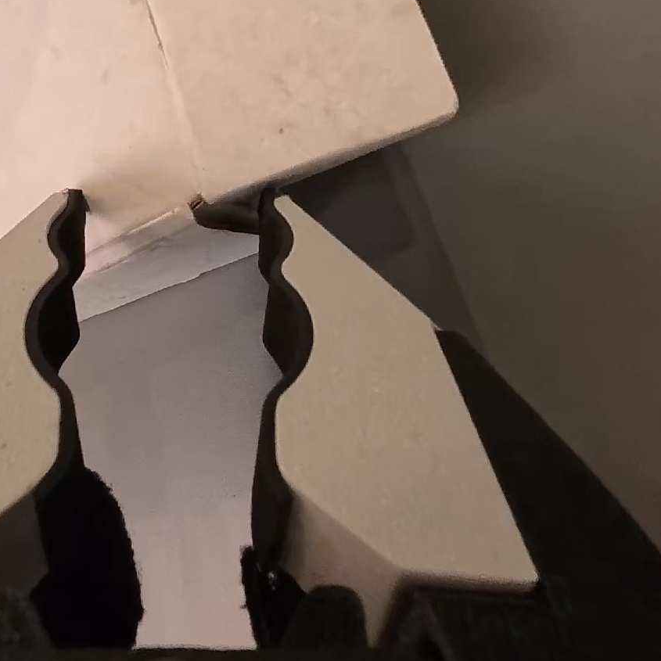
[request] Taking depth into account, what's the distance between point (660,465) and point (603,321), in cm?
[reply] roughly 3.1 centimeters
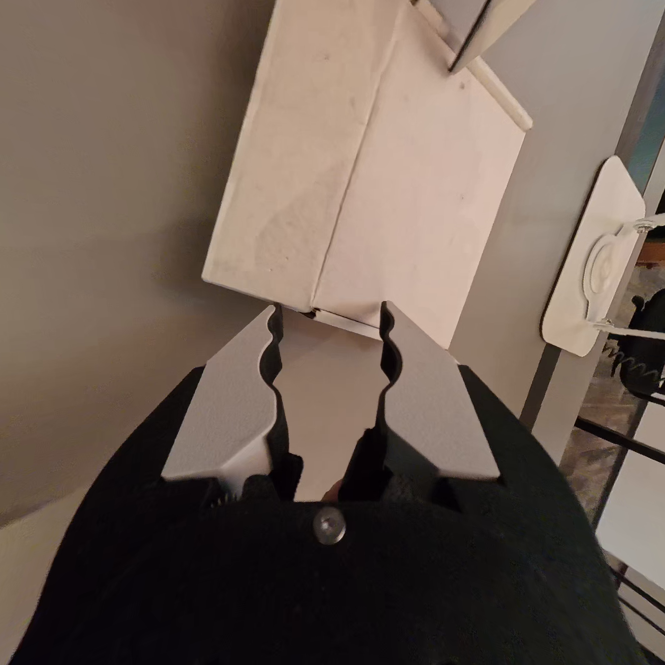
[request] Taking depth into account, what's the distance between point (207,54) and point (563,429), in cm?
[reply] roughly 61.2 centimeters
